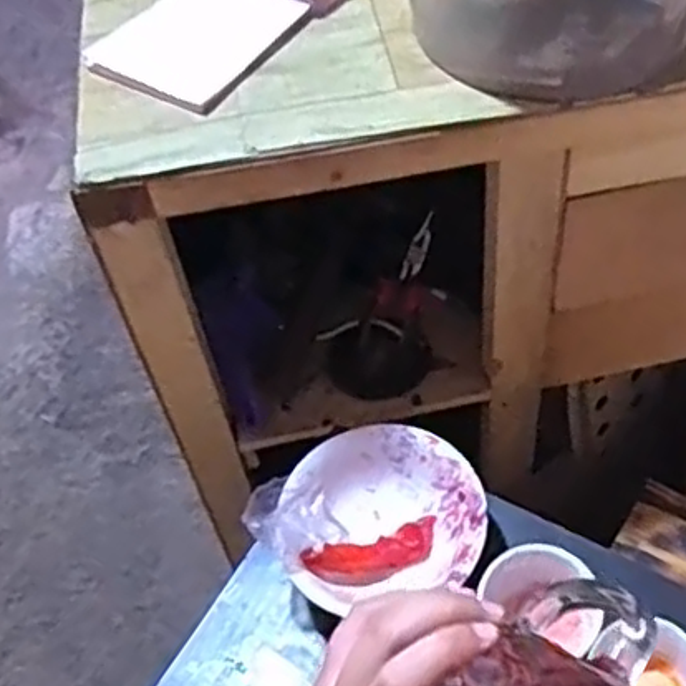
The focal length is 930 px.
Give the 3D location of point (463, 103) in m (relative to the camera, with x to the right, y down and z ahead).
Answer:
(0.082, -0.164, 0.616)

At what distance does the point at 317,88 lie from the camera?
0.645m

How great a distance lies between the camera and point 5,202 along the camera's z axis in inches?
81.44

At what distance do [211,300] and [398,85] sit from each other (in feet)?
0.907

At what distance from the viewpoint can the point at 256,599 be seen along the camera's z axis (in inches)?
29.06

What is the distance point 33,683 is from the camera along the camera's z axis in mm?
1396

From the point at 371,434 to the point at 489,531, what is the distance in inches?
4.79

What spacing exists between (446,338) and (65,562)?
855mm

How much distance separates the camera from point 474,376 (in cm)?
88.8

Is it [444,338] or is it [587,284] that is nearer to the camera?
[587,284]

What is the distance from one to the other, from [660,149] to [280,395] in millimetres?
424

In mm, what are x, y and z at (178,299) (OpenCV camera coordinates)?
(-119, -34, 697)

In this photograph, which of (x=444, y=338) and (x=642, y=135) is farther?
(x=444, y=338)

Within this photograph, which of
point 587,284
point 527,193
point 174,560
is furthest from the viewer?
point 174,560

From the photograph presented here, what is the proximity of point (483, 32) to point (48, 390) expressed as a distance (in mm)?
1272

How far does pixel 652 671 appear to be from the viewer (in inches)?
25.93

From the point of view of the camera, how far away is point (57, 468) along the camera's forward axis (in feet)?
5.277

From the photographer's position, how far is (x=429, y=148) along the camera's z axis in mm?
625

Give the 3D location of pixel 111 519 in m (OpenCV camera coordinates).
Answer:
(-0.362, 0.276, 1.544)

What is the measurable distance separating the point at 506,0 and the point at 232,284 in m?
0.366

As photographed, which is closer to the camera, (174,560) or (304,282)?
(304,282)

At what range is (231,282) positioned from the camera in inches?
32.38

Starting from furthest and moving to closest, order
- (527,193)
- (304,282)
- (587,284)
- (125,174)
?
1. (304,282)
2. (587,284)
3. (527,193)
4. (125,174)
